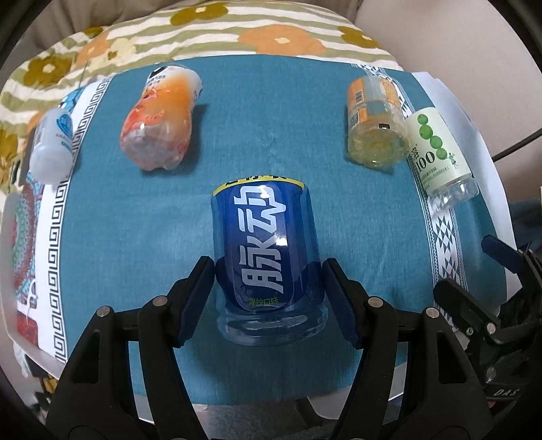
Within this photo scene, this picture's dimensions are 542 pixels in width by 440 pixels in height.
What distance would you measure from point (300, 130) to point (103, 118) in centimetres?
23.8

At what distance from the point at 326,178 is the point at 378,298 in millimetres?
123

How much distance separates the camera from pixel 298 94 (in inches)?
8.24

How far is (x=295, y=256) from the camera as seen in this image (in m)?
0.10

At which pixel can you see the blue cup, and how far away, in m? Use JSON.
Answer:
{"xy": [268, 261], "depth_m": 0.092}

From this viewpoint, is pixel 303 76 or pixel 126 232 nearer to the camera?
pixel 126 232

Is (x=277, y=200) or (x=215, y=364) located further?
(x=215, y=364)

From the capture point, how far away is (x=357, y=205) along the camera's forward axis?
6.84 inches

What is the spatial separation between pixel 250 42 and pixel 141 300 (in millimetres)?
719

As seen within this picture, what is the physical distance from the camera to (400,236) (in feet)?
0.56

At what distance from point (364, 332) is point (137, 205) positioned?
18.2 centimetres

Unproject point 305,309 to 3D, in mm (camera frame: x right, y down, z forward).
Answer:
(17, 49, 92)

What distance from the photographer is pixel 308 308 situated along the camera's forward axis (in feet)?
0.30

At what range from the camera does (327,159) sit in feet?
0.61

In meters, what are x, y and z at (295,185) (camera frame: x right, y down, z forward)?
(0.014, -0.011, 0.108)

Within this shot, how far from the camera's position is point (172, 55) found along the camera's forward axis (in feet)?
1.58

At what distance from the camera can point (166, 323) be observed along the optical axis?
0.207 feet

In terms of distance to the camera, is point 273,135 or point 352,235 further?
point 273,135
